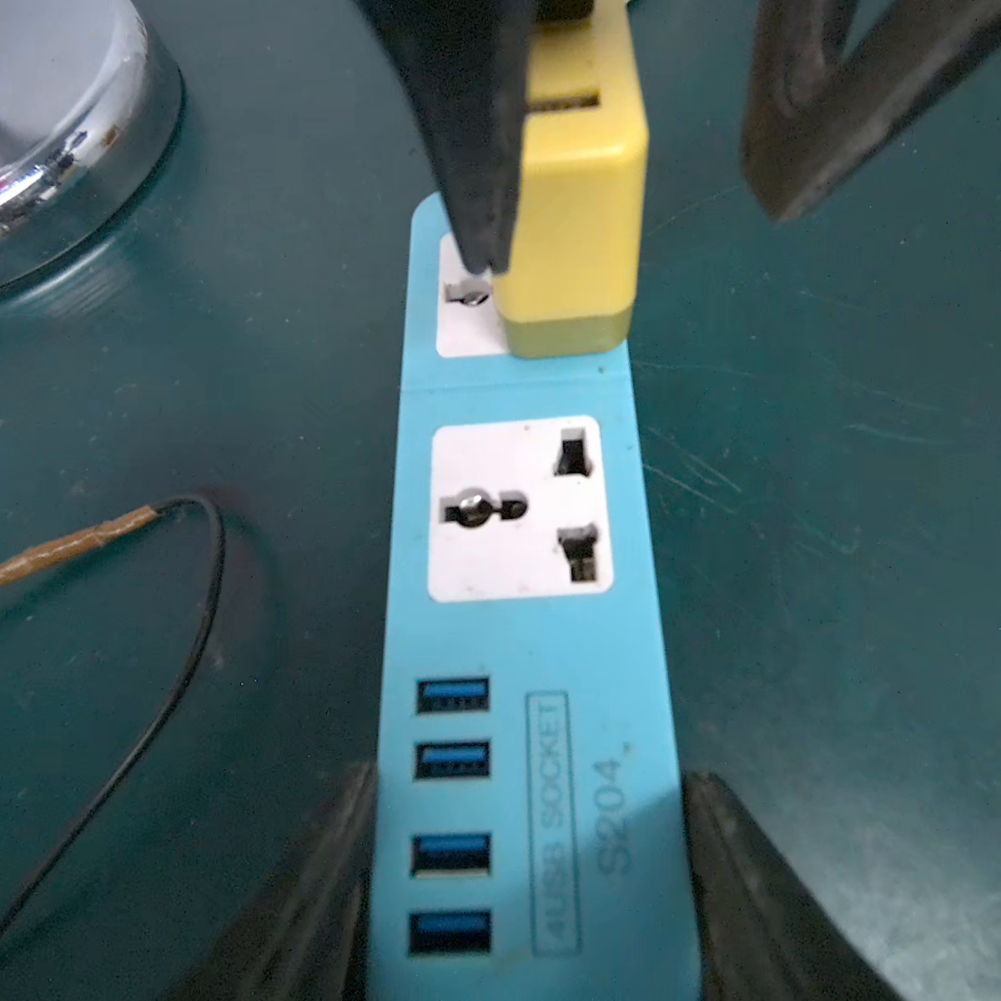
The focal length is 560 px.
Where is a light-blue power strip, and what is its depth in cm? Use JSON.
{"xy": [528, 881], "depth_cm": 7.4}
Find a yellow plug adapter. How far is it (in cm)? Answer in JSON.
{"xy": [567, 289], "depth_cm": 9.6}
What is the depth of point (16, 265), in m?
0.18
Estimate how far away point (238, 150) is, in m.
0.19
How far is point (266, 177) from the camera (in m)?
0.19
